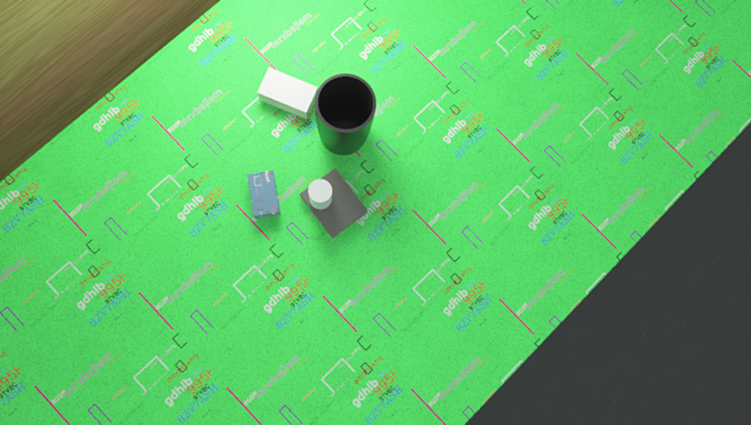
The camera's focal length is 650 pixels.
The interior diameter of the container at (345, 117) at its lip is 87 millimetres.
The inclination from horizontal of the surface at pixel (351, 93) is 89°.
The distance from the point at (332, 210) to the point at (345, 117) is 176 millimetres.
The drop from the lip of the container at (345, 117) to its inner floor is 157 millimetres.
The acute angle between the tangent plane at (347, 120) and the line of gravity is 90°.
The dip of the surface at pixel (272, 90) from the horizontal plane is 0°.
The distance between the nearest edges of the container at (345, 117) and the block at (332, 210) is 28 millimetres.
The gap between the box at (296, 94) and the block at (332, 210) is 107 millimetres.
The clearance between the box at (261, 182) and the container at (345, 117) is 99 millimetres.
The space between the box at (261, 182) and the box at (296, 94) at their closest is 115 millimetres.
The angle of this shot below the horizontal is 80°.
